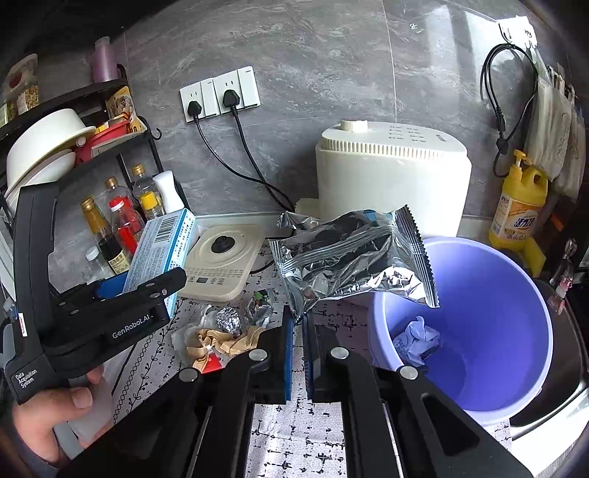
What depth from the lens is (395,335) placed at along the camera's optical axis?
0.271m

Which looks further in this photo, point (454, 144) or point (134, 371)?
point (134, 371)

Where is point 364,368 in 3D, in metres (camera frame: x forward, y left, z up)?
(0.067, -0.024, -0.039)

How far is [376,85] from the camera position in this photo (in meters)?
0.310

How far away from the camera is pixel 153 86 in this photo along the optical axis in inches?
13.61

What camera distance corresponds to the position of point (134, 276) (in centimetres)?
17.6

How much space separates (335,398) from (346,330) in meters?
0.276

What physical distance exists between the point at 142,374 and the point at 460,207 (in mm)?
535

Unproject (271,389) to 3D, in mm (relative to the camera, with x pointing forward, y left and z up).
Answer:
(66, 8, -46)

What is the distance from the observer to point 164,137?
43.5cm

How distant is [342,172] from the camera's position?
0.228 metres

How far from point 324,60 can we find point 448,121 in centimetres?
26.5

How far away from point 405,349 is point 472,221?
38.7 centimetres

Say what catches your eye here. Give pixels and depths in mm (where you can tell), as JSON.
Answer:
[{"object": "silver foil wrapper", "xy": [353, 257]}, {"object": "patterned cloth", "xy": [295, 434], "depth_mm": 213}, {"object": "bottles", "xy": [122, 228], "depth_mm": 371}, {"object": "crumpled pale tissue", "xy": [416, 338], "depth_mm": 240}, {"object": "purple bin", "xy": [497, 331]}]

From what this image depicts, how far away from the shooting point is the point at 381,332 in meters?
0.143

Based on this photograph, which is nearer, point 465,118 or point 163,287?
point 163,287

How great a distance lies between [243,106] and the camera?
371 millimetres
